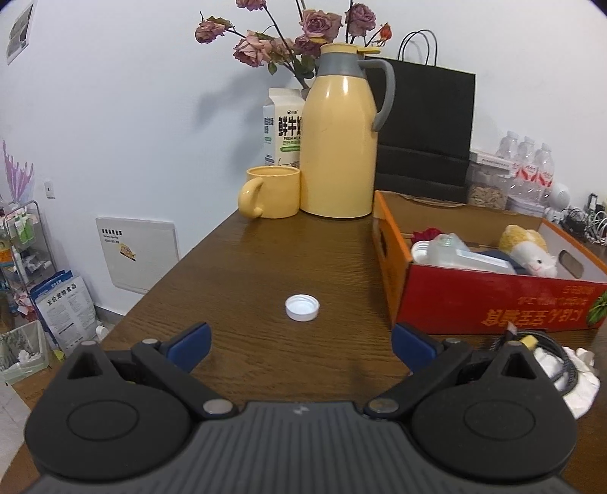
* **depth diff the surface at (510, 108) - the surface at (472, 224):** 5.0in
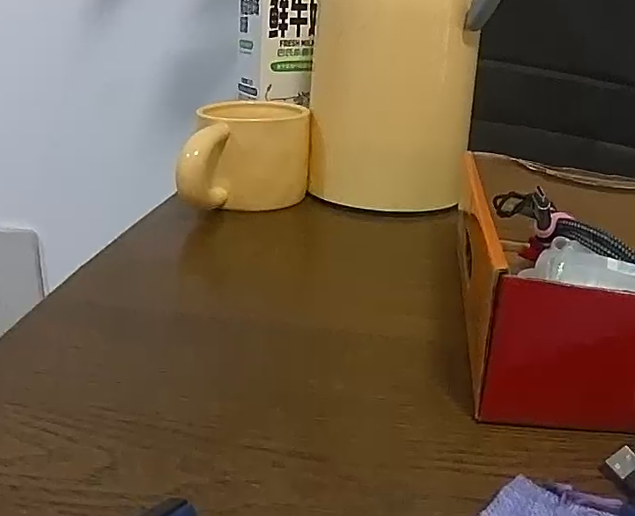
* **depth diff the surface at (59, 87) - the surface at (335, 356):** 20.4in
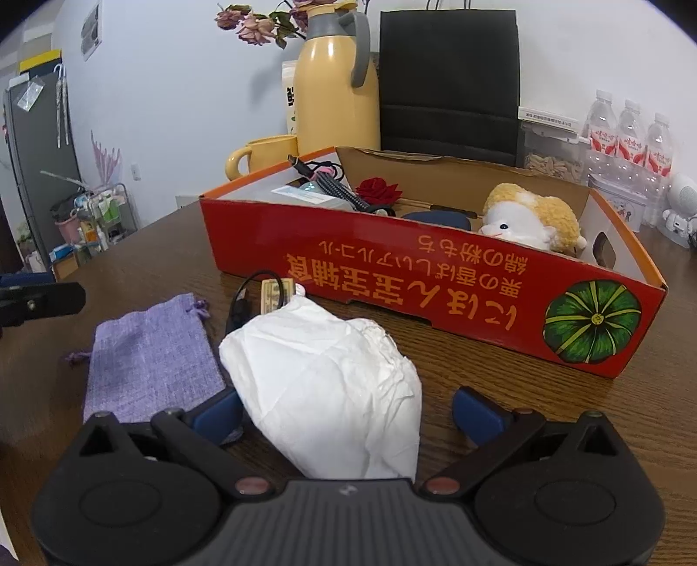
* **depth diff the surface at (437, 43) - the surface at (465, 259):** 9.0in
